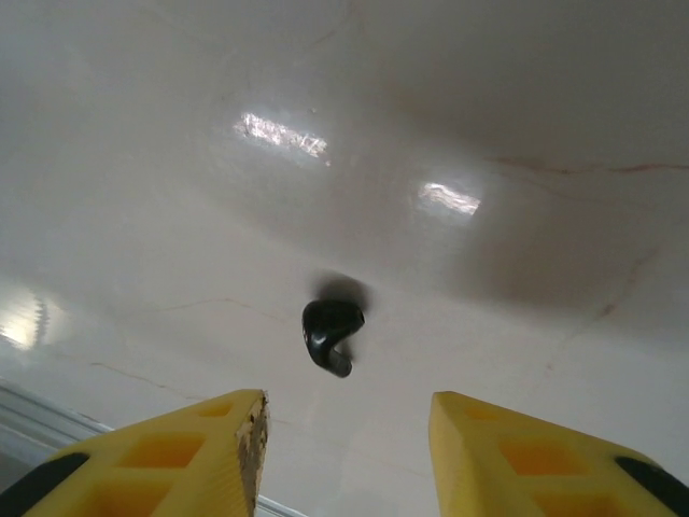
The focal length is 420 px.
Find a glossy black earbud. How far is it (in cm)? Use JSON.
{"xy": [328, 320], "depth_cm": 11.1}
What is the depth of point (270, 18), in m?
0.078
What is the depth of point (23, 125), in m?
0.113
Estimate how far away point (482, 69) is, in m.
0.073
